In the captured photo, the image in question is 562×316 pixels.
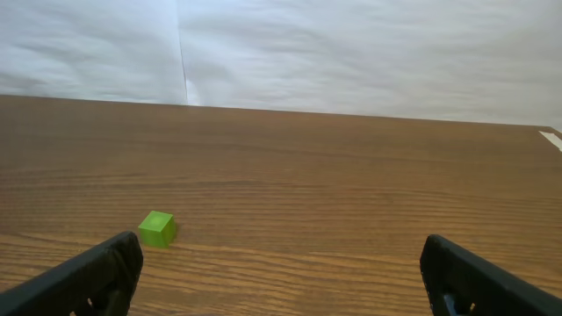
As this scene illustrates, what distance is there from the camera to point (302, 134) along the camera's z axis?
0.543 metres

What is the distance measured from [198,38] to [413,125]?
1.553 ft

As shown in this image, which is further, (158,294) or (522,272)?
(522,272)

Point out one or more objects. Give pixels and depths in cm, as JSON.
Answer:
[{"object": "green cube", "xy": [156, 229], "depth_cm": 29.6}]

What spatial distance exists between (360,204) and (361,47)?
0.328m

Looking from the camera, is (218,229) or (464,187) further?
(464,187)

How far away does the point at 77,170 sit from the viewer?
41.9cm

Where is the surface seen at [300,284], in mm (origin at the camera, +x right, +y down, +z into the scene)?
(19, 121, 278)

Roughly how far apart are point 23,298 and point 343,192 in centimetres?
37.3

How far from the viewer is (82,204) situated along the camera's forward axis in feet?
1.177

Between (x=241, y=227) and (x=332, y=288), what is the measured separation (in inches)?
4.85

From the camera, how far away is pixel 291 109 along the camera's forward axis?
633 millimetres

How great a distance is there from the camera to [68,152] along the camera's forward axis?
0.459 m

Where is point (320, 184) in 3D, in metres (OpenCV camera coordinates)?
(0.058, 0.035, 0.417)

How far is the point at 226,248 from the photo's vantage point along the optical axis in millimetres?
311

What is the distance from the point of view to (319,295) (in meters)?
0.270

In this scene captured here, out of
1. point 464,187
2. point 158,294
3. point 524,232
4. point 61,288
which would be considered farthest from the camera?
point 464,187

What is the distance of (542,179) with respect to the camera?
1.483 ft
